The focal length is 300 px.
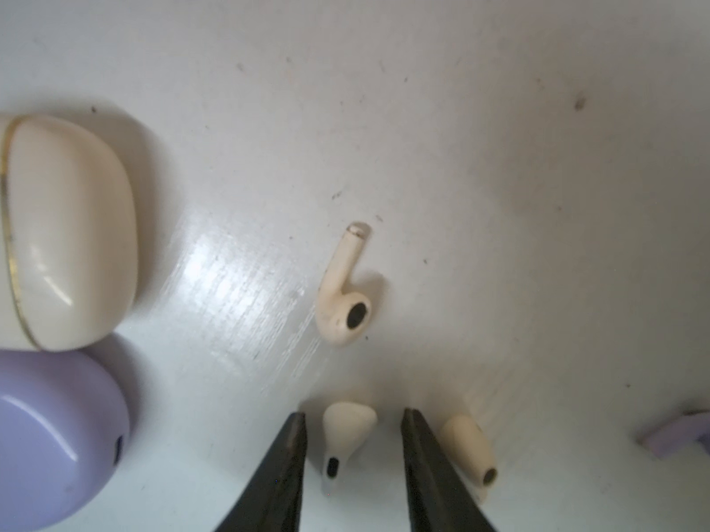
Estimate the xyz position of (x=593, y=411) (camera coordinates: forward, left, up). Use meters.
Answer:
(0.101, -0.080, -0.046)

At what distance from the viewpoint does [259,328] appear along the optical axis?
0.092m

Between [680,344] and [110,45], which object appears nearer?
[110,45]

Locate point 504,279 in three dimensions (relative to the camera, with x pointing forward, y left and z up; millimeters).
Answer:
(92, -46, -4)

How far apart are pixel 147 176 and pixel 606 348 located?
147 millimetres

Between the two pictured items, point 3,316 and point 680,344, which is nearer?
point 3,316

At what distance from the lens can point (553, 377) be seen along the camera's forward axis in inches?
3.88

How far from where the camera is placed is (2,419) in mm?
75

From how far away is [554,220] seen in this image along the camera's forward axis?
8.9 cm

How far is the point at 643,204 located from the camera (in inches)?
3.52

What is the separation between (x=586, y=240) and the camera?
9.1 centimetres

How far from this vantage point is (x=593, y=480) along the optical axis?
0.106m

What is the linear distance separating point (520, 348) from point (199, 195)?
0.106m

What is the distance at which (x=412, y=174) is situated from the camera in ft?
0.279

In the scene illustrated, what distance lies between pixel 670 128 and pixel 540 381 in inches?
3.16

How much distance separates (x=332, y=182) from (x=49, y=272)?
0.068 m

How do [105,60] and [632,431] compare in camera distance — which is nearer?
[105,60]

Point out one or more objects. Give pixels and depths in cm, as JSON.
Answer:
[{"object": "lavender earbud", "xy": [707, 435], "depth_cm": 9.8}, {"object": "small white stemmed earbud", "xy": [344, 438], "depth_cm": 9.3}, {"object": "cream earbud", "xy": [469, 449], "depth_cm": 9.0}]
